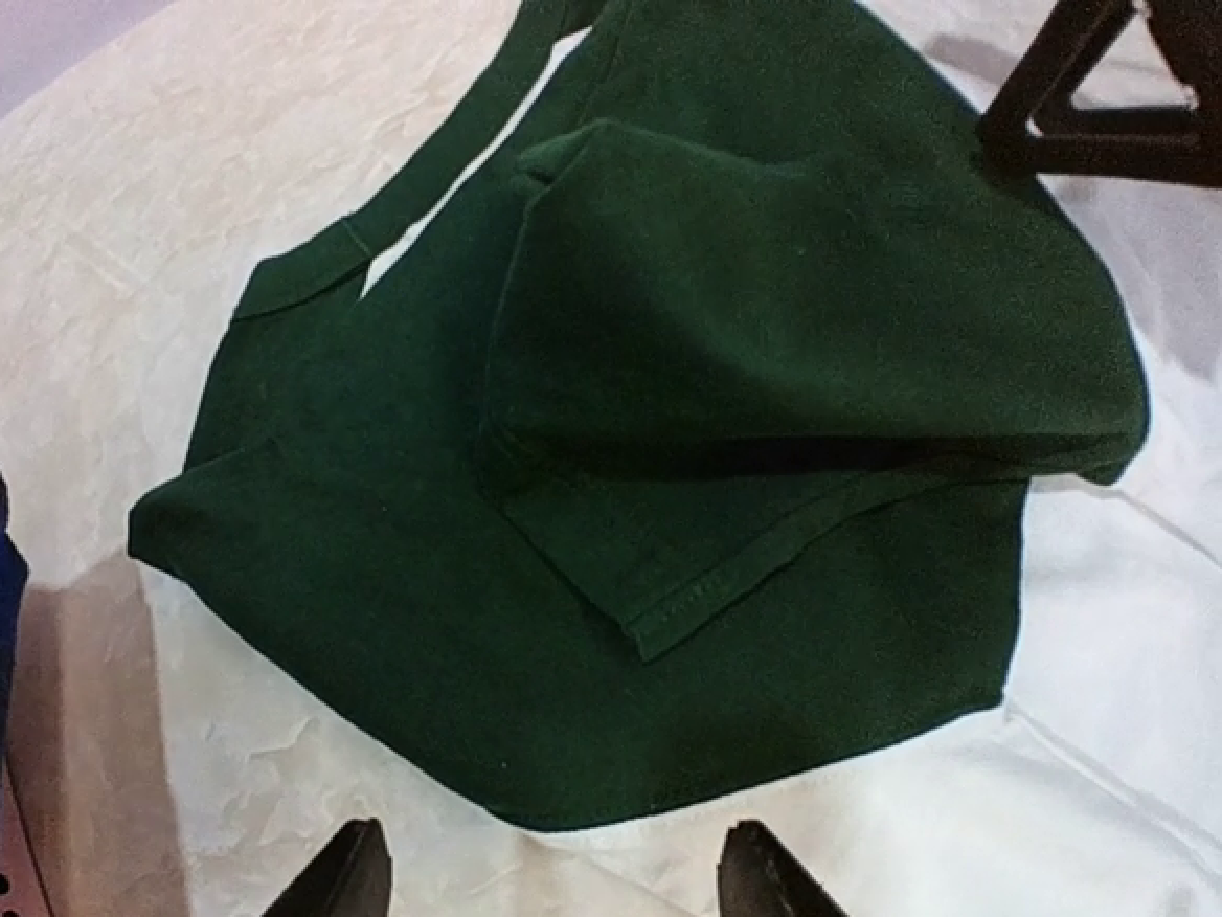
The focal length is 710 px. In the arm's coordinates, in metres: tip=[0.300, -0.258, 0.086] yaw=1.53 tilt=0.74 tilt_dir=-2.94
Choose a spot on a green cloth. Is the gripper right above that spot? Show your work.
Green cloth: at (624, 511)
Spot straight below the gripper: (617, 794)
Offset right in the image ≈ 0.003 m
Offset up in the image ≈ 0.069 m
Image right, in the arm's axes = (cos(yaw), sin(yaw)) = (cos(1.53), sin(1.53)) = (0.041, 0.999)
Image up, in the arm's axes = (-sin(yaw), cos(yaw)) = (-0.999, 0.041)
Move = offset right × image right + offset up × image up = 0.003 × (0.041, 0.999) + 0.069 × (-0.999, 0.041) = (-0.069, 0.006) m
Target = tip + move = (0.300, -0.258) + (-0.069, 0.006) = (0.231, -0.252) m
Distance to move = √((-0.069)² + 0.006²) = 0.069 m
Lined up (within 0.02 m)? 0.069 ≥ 0.02, so no
